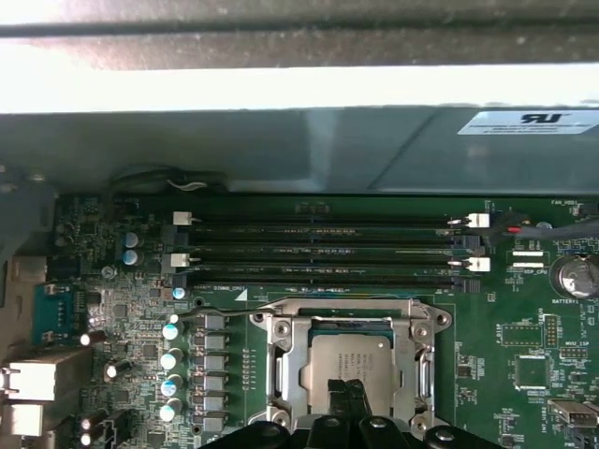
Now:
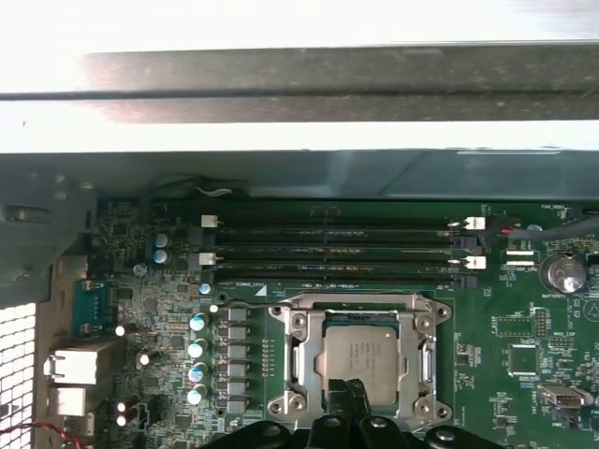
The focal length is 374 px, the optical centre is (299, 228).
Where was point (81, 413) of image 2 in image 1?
[38, 433]
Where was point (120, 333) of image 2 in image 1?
[85, 342]
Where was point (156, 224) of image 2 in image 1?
[127, 221]
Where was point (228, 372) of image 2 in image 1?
[205, 385]
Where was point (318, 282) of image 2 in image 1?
[304, 286]
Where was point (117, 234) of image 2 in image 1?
[84, 233]
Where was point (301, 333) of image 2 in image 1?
[285, 342]
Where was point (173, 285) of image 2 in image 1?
[145, 289]
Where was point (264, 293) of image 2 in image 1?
[245, 297]
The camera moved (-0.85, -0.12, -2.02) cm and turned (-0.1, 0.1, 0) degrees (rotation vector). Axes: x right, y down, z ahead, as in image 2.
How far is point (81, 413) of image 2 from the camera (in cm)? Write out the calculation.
Match in image 1: (38, 433)
Lens distortion: small
With the camera's turn undone = (38, 433) rotated by (0.1, -0.1, 0) degrees = (37, 432)
Disparity in x = 37 - 81 = -44 px
Pixels from centre = 37 - 299 = -262 px
Depth = (focal length · move right - pixels from centre · move ahead) / disparity = (374 · (-0.85) - (-262) · (-2.02)) / (-44) = (-317.9 - 529.24) / (-44) = -847.14 / (-44) = 19.3 cm
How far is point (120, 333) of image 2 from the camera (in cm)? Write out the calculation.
Match in image 1: (85, 342)
Lens distortion: small
With the camera's turn undone = (85, 342) rotated by (0.1, -0.1, 0) degrees = (84, 341)
Disparity in x = 84 - 120 = -36 px
Pixels from centre = 84 - 299 = -215 px
Depth = (focal length · move right - pixels from centre · move ahead) / disparity = (374 · (-0.85) - (-215) · (-2.02)) / (-36) = (-317.9 - 434.3) / (-36) = -752.2 / (-36) = 20.9 cm
